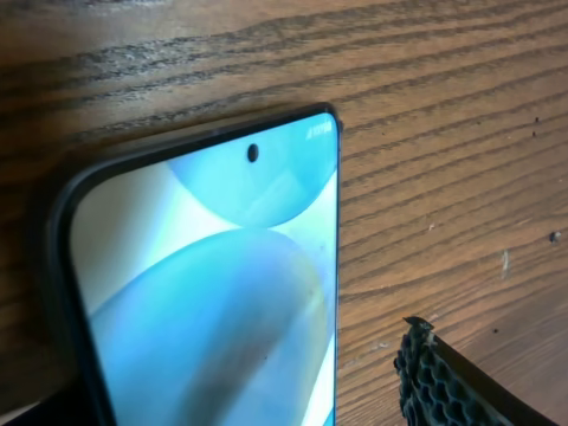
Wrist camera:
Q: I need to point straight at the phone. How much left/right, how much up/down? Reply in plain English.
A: That's 1.6cm left and 3.3cm up.
